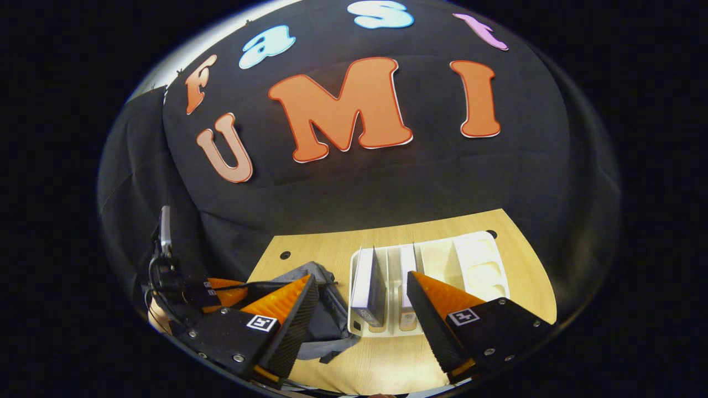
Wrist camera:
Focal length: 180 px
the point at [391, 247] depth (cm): 38.8
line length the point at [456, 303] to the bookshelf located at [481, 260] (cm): 30.9
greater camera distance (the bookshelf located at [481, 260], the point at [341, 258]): point at [341, 258]
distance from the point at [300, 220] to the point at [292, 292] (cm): 64.5
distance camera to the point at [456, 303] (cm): 7.9
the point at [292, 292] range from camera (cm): 11.1
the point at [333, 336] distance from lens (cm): 34.3
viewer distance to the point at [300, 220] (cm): 72.8
